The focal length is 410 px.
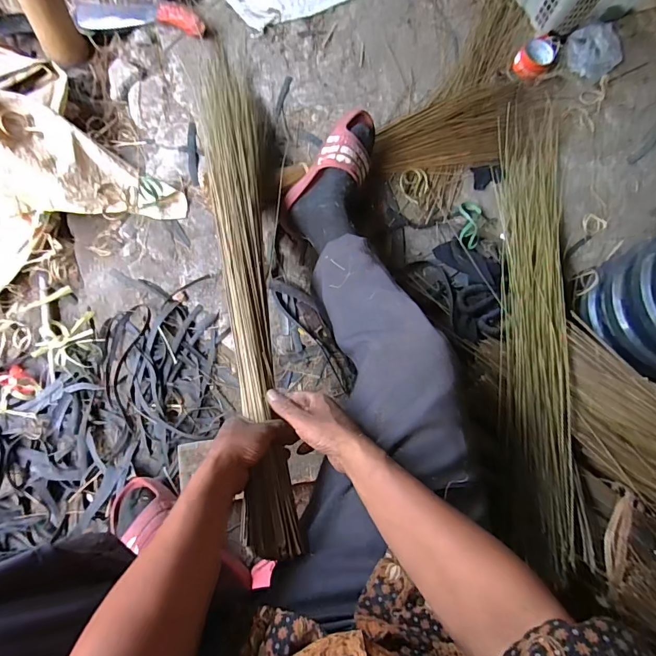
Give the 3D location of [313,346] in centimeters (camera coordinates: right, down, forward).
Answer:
(-2.8, 3.6, 79.3)

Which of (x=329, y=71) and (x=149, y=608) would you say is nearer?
(x=149, y=608)

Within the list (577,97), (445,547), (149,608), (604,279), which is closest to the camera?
(149,608)

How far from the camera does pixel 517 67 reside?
0.96 meters

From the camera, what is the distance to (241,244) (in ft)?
2.20

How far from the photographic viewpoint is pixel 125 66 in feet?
2.85

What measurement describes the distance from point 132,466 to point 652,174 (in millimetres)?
1265

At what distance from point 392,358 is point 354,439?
0.13m

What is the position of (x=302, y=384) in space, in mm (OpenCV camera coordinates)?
(-49, 108, 789)

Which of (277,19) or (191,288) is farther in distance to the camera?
(277,19)

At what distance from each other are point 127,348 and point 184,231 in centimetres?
25.1

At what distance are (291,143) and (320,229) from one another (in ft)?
0.85

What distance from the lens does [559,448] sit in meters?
0.65

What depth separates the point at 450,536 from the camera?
37.9cm

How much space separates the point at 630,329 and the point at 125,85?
1103 millimetres

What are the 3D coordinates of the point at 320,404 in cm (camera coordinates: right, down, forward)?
(-0.9, 9.7, 52.0)

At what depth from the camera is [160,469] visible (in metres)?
0.74

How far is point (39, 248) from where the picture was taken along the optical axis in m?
0.81

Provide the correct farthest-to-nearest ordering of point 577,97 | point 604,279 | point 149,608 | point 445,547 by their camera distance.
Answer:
point 577,97, point 604,279, point 445,547, point 149,608

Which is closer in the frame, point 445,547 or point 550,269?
point 445,547

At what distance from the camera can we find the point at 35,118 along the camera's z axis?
748 mm

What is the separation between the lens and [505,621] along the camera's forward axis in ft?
1.08

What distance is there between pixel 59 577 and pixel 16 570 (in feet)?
0.12
